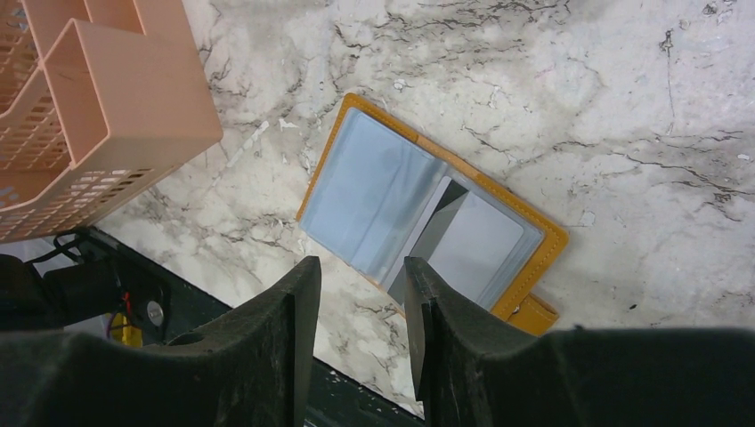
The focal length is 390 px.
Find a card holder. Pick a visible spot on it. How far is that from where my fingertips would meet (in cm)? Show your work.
Where the fingertips would meet: pixel (362, 263), depth ≈ 14.9 cm
Card holder: pixel (400, 202), depth ≈ 23.5 cm
Ahead = object depth − fingertip depth = 23.5 − 14.9 = 8.6 cm
Right of the fingertips ≈ 1.9 cm
Down from the fingertips ≈ -2.7 cm
Total distance = √(ahead² + right² + down²) = √(8.6² + 1.9² + (-2.7)²) = 9.2 cm
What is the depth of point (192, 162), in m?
0.353
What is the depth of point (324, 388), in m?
0.310
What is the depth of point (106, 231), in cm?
46.2
